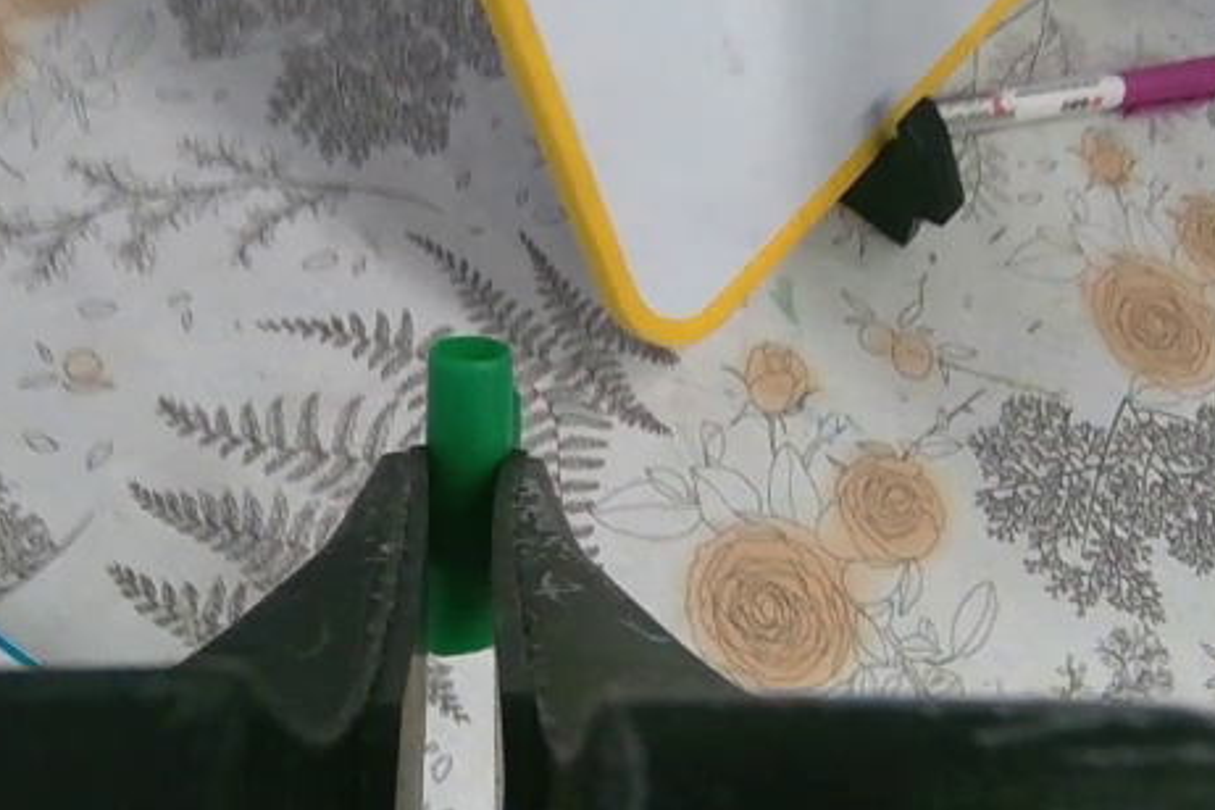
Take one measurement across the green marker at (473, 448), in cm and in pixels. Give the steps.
Actual span ≈ 3.8 cm
Edge pixels: (473, 337), (473, 650)
Span in the image = 650 - 337 = 313 px
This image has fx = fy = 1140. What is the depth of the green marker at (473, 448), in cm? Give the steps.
Distance from the camera = focal length * actual span / span in the image = 1140 * 3.8 / 313 = 13.8 cm
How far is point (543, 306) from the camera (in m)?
0.273
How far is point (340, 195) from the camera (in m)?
0.277
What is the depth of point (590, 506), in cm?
25.2
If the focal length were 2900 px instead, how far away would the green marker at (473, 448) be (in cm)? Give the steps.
Distance from the camera = focal length * actual span / span in the image = 2900 * 3.8 / 313 = 35.2 cm
